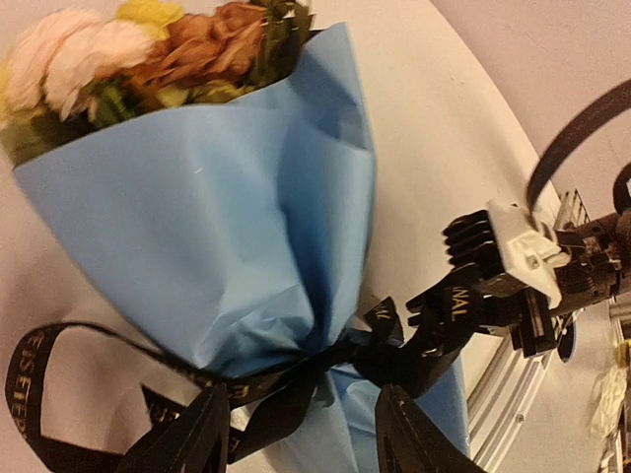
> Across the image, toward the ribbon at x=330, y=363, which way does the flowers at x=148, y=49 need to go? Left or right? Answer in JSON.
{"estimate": "right"}
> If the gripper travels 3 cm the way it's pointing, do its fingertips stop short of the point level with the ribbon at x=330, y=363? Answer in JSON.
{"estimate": true}
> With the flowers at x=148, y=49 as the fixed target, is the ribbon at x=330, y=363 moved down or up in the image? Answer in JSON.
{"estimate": "up"}
